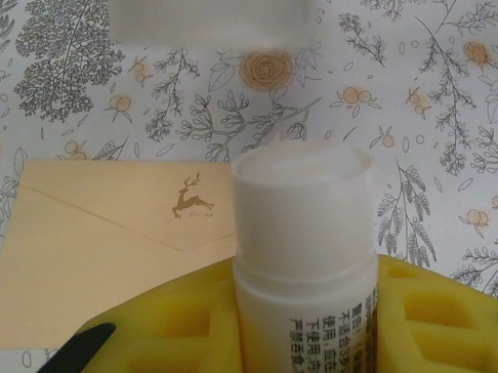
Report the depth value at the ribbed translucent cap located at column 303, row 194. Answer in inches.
2.2 in

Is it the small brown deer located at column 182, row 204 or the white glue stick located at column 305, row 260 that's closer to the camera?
the white glue stick

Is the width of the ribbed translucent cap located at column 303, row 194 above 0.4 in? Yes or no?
yes

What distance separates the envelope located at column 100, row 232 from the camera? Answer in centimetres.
24.2 cm

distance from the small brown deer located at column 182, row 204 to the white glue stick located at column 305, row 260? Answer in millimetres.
208 mm

